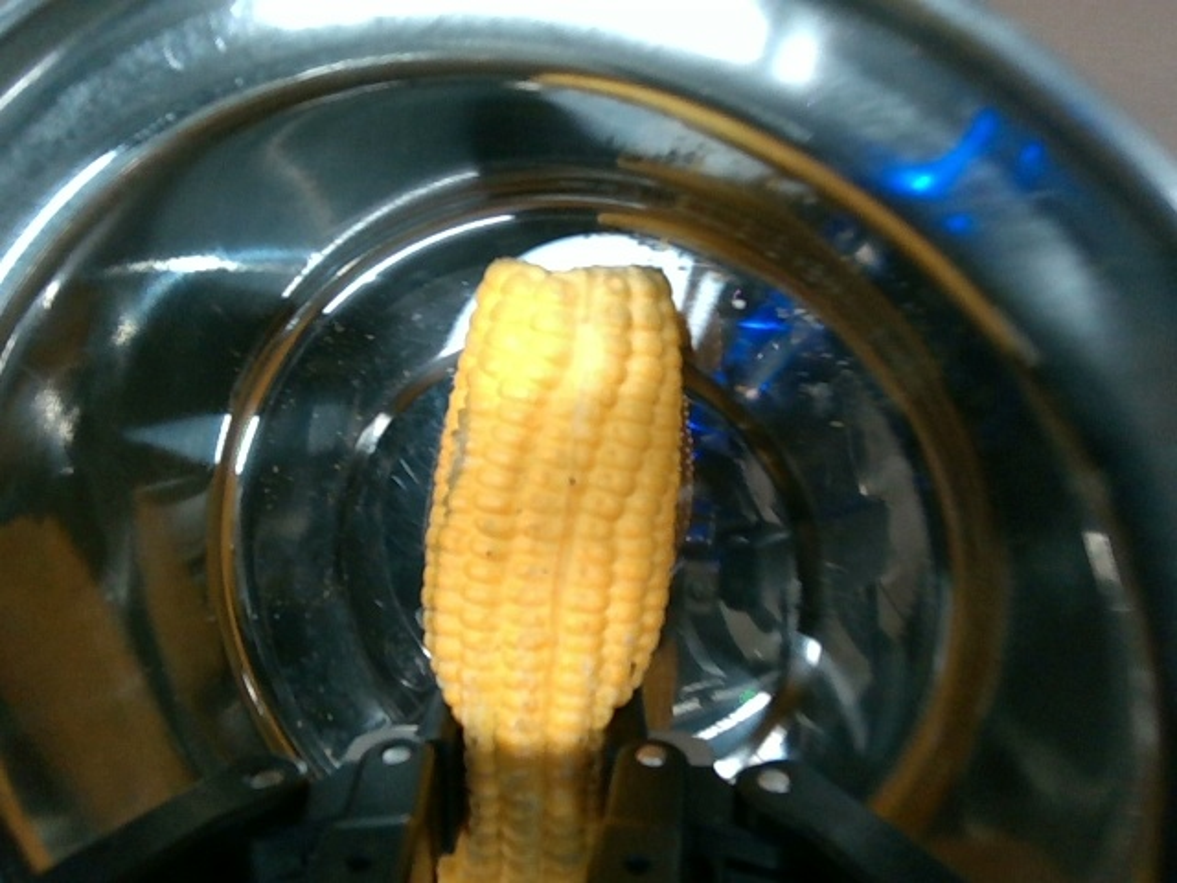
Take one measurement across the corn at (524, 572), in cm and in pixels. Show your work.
Actual size ≈ 4.3 cm
Edges: (427, 562), (667, 588)
Size in pixels = √((667 - 427)² + (588 - 562)²) = 241 px
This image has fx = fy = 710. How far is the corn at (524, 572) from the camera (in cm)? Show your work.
Distance = focal length × actual size / size in pixels = 710 × 4.3 / 241 = 12.7 cm
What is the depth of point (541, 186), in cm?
15.2
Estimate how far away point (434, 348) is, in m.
0.193
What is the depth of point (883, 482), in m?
0.159
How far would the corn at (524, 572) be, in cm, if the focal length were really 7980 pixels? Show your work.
Distance = focal length × actual size / size in pixels = 7980 × 4.3 / 241 = 142.4 cm
